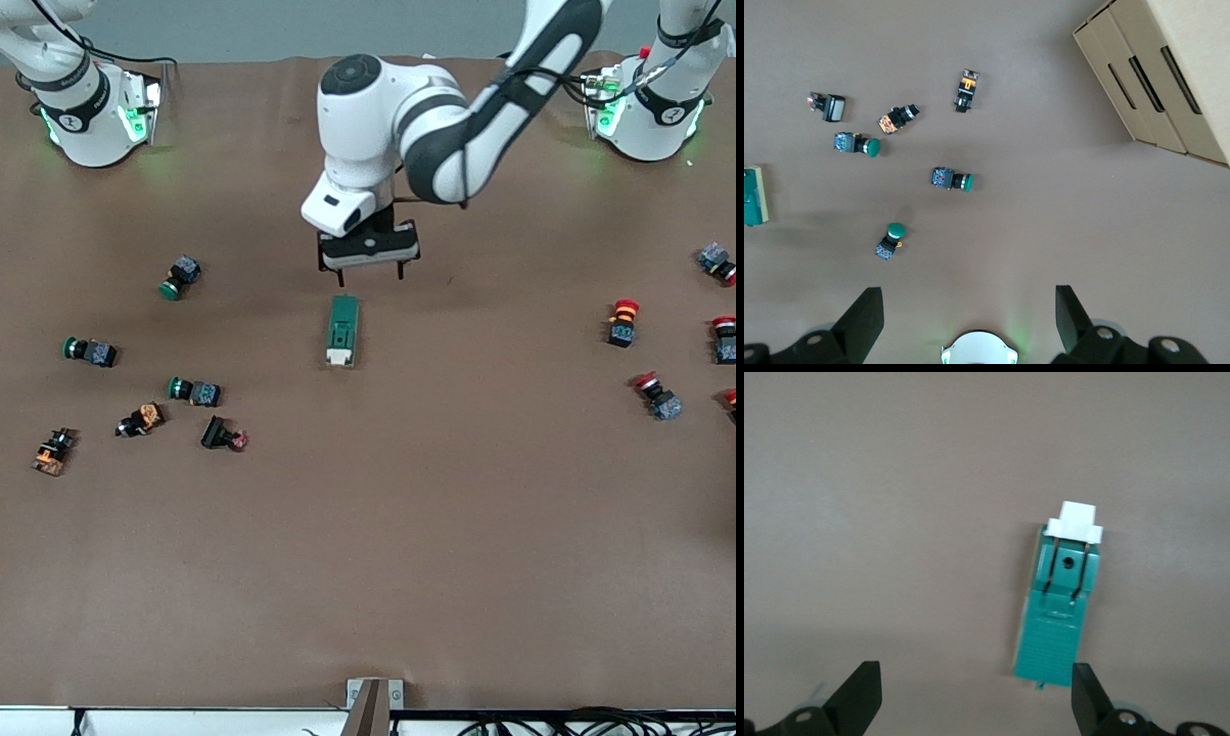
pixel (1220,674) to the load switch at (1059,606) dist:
15.2 centimetres
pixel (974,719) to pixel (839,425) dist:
28.1 centimetres
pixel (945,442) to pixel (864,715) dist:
22.8 centimetres
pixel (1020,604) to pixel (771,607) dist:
21.3 centimetres
